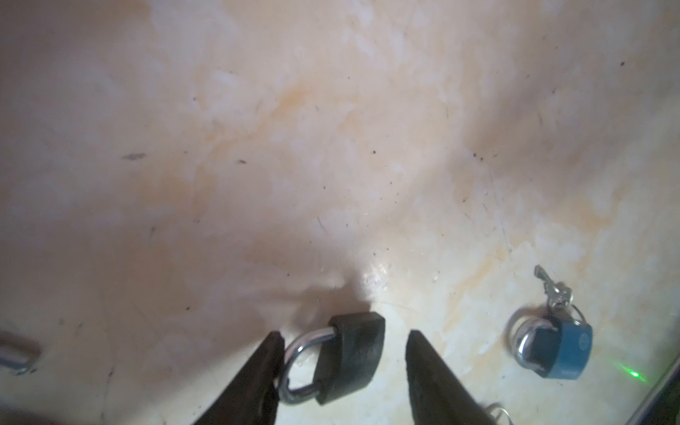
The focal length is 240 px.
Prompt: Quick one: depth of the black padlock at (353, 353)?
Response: About 9.8 centimeters from the camera.

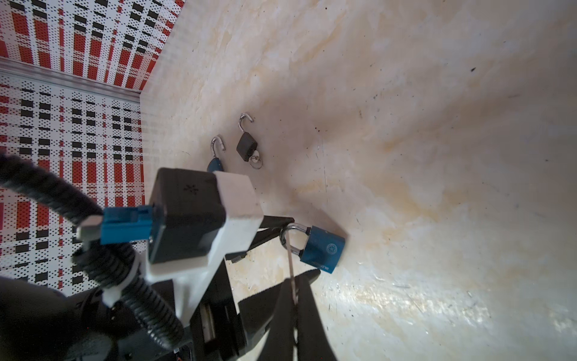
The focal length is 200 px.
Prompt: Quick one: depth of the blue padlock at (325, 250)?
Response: About 19.5 centimeters from the camera.

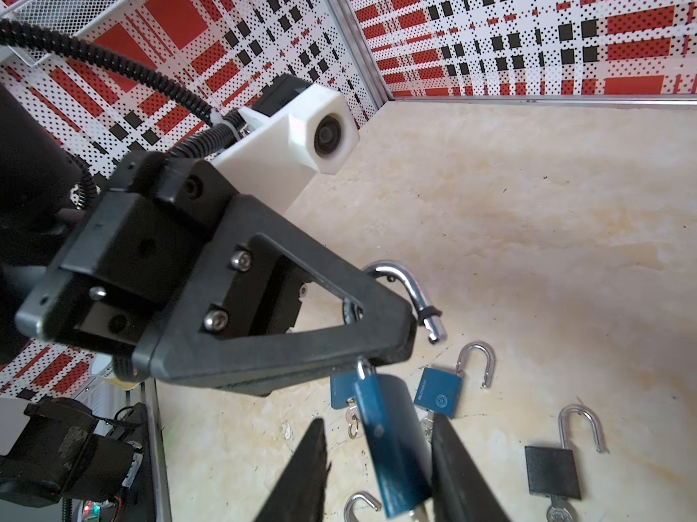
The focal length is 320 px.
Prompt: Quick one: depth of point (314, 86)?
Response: About 15.9 centimeters from the camera.

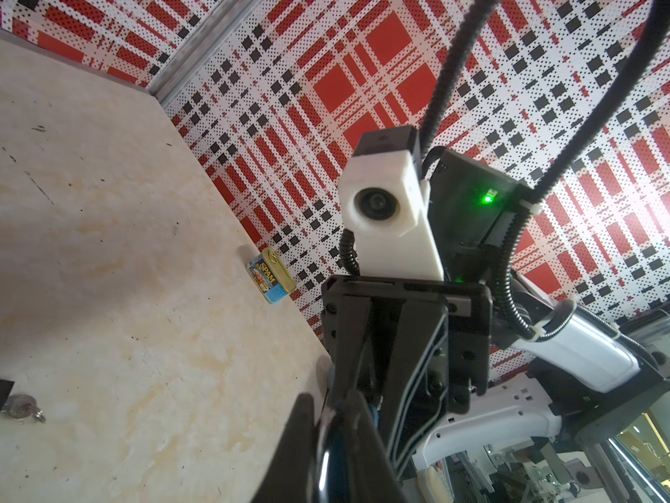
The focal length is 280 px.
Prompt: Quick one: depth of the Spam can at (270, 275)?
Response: About 56.0 centimeters from the camera.

